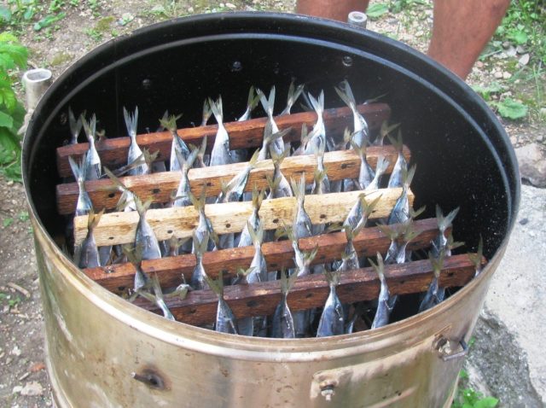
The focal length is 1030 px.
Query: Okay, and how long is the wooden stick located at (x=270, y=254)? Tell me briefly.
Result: Around 15.2 in long.
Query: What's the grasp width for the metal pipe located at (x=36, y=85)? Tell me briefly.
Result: Around 1.2 in, I'd say.
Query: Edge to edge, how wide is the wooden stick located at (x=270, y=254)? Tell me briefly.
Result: About 1.3 in.
